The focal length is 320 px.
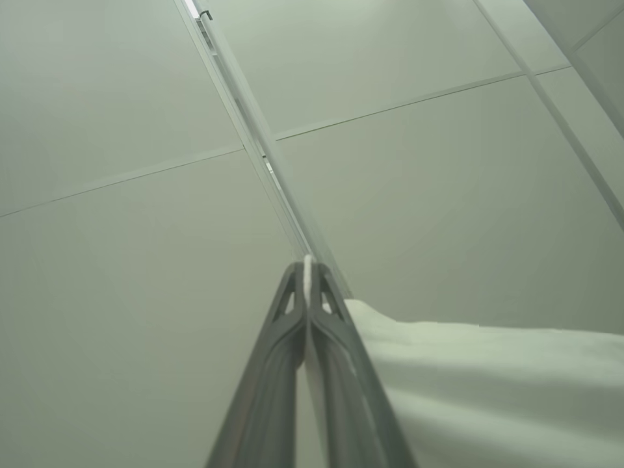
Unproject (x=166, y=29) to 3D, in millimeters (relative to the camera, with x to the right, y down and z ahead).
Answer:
(-331, -467, 732)

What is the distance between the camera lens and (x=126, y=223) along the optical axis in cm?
56.7

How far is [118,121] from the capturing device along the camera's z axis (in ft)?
2.028

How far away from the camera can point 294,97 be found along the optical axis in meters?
0.770

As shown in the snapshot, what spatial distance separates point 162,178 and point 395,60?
697 millimetres

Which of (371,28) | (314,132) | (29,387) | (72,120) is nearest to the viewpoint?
(29,387)

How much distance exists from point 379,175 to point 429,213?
160 millimetres

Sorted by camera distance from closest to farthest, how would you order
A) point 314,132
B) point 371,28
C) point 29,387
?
1. point 29,387
2. point 314,132
3. point 371,28

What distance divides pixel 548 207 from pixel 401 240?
15.86 inches

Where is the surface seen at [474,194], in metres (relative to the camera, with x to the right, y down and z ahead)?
(0.441, -0.108, 0.867)

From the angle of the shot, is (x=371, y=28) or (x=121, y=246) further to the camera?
(x=371, y=28)

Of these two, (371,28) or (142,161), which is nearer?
(142,161)

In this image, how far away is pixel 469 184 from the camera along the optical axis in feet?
2.864

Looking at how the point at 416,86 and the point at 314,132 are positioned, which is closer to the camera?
the point at 314,132

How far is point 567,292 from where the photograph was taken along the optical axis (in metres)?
0.838

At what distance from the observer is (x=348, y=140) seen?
31.20 inches

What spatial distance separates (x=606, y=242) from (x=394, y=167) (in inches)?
24.04

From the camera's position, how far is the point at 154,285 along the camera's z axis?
55.3cm

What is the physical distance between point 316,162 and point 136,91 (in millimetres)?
402

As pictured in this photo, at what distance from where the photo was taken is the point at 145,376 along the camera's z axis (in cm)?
50.4

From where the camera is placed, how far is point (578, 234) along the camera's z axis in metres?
0.801

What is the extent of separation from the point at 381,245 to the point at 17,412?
705 mm

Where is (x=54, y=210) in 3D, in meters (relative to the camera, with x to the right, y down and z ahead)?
(-0.436, -0.039, 0.529)
